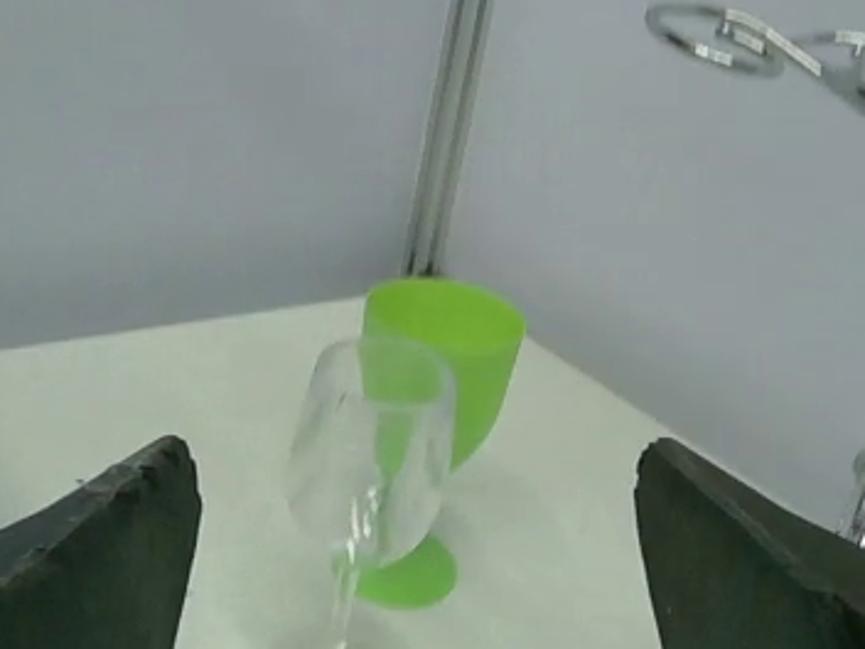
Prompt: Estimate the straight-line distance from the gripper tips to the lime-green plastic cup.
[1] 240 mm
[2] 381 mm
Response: [2] 381 mm

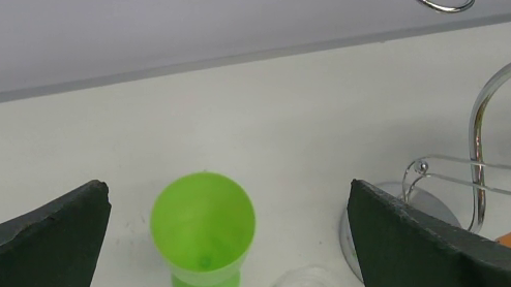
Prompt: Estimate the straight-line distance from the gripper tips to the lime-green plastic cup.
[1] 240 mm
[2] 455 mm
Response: [1] 240 mm

